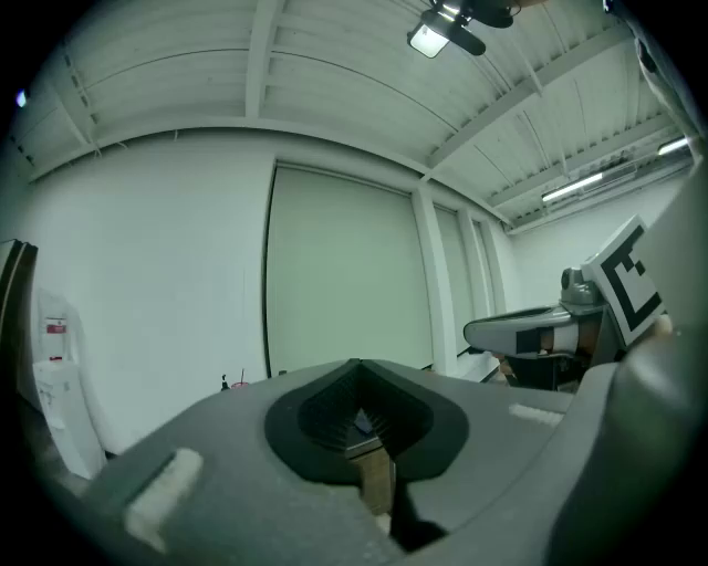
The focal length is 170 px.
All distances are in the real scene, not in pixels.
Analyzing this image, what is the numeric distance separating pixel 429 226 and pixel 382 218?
558 millimetres

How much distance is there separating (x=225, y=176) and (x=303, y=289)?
99.0cm

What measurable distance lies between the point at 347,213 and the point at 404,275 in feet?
2.55

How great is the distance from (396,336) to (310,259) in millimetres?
970

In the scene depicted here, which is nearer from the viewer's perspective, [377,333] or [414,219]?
[377,333]

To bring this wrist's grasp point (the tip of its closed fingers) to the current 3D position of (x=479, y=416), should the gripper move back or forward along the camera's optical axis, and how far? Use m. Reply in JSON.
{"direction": "back", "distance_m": 0.066}

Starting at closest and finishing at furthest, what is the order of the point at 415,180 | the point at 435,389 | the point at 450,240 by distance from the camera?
the point at 435,389 → the point at 415,180 → the point at 450,240

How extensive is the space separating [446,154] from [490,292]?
88.58 inches

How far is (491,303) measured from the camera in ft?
7.62

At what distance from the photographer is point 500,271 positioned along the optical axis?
7.685ft

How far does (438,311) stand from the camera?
1.54 meters

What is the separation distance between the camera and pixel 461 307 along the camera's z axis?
1911 mm

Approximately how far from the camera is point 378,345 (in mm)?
1304

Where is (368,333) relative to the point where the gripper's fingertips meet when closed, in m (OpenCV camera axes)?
(0.095, 0.375, 1.176)

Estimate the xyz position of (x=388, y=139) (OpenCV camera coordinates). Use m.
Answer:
(0.330, -1.407, 1.366)

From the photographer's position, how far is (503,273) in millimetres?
2404

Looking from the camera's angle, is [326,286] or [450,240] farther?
[450,240]

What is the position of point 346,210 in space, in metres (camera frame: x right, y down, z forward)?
(-0.081, -0.616, 1.415)

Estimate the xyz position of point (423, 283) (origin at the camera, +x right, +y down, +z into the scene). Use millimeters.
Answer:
(696, 40, 1654)

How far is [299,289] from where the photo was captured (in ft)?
3.68

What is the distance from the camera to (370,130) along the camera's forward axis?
125.1 centimetres

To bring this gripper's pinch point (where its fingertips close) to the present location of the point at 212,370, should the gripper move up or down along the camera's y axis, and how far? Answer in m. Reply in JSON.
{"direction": "down", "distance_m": 0.449}

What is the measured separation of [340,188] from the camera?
143.0cm

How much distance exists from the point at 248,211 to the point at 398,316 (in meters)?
1.42

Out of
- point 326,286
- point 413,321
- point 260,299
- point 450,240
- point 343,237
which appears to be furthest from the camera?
point 450,240

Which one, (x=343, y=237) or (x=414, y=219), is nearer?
(x=343, y=237)

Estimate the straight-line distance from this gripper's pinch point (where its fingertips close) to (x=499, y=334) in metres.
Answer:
0.13
